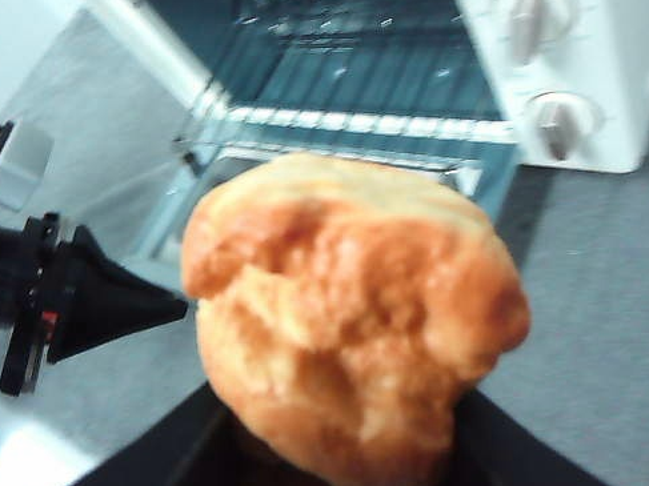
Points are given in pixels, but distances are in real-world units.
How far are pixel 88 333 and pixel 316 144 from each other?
213 mm

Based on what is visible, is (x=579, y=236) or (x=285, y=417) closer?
(x=285, y=417)

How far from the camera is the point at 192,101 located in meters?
0.519

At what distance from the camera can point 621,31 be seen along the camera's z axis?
0.865 feet

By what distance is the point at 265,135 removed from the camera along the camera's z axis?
0.509m

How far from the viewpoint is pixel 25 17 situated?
4.730 feet

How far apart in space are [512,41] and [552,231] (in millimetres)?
147

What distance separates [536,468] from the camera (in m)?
0.078

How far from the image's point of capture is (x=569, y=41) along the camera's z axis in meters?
0.271

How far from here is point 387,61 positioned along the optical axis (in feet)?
1.601

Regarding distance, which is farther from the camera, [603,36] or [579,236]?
[579,236]

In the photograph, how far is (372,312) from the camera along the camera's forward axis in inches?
3.11

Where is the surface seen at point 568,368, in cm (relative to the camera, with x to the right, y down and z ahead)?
(13.3, 6.8, 33.0)

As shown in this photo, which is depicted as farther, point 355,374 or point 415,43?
point 415,43

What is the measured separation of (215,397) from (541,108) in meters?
0.275

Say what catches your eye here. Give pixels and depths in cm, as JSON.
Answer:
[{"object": "bread", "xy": [355, 321], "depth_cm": 7.8}]

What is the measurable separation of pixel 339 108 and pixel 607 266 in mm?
236

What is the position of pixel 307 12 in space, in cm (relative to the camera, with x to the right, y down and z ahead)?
(-1.5, -20.7, 53.3)
